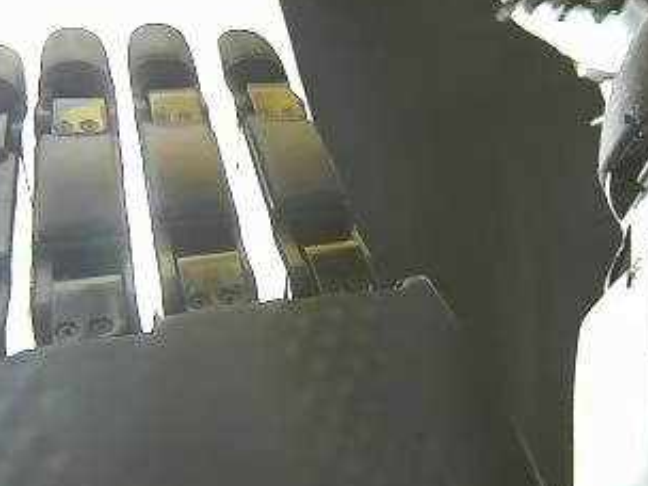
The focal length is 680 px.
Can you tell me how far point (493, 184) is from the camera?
87.8 cm

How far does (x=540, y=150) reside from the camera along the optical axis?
0.867 meters

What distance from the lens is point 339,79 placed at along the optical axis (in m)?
0.860

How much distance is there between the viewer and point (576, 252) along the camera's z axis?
2.894 feet

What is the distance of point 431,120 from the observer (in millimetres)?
867

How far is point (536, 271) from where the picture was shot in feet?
2.921

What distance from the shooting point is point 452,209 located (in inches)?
34.87

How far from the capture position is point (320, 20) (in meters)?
0.848
